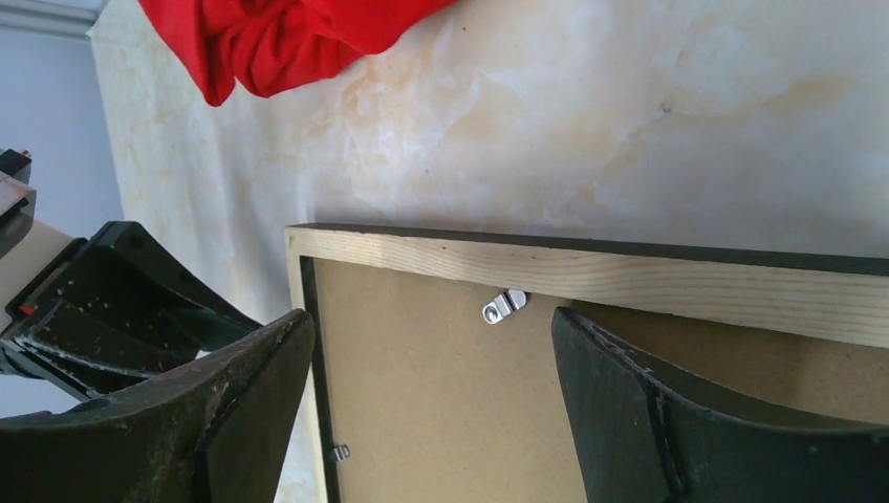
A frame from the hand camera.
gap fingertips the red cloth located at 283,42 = 6 inches.
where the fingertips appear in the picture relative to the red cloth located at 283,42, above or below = Below.
